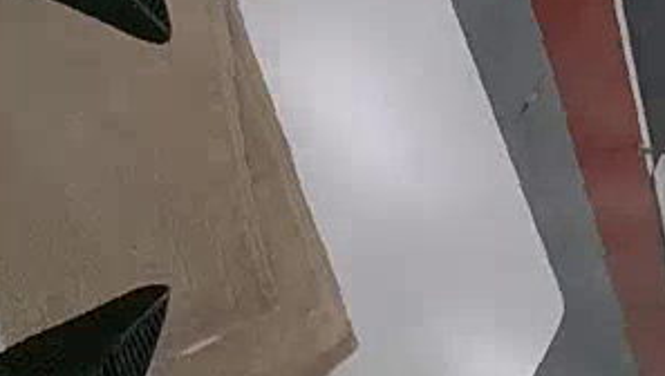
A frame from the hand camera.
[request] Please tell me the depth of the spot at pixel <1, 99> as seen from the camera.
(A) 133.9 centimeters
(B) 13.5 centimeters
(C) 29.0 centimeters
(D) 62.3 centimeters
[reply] (C) 29.0 centimeters
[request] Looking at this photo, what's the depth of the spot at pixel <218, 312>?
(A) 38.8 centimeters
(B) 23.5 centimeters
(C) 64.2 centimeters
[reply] (A) 38.8 centimeters
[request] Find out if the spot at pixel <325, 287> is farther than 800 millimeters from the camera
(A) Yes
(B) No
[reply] (B) No
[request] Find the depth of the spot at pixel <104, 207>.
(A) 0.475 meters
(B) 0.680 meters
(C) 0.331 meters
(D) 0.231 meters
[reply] (C) 0.331 meters
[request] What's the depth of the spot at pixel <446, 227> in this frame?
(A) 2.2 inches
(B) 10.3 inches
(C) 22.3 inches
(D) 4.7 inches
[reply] (C) 22.3 inches
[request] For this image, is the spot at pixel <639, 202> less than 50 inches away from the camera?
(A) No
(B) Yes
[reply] (A) No
